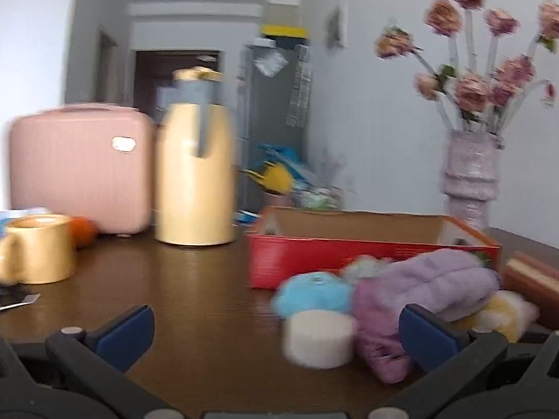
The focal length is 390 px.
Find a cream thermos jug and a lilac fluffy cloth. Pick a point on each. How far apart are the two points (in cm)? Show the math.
Cream thermos jug: pixel (195, 166), depth ≈ 62.6 cm
Lilac fluffy cloth: pixel (434, 279), depth ≈ 27.5 cm
Offset across the image ≈ 28.8 cm
Depth offset = 62.6 − 27.5 = 35.1 cm
Distance = √(offset across the image² + depth offset²) = √(28.8² + 35.1²) = 45.4 cm
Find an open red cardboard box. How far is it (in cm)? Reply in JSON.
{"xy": [280, 264], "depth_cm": 46.0}
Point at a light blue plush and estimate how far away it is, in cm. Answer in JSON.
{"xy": [313, 292], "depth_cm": 38.0}
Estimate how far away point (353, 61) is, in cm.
212.6
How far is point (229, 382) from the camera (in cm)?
27.5
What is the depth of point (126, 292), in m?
0.432
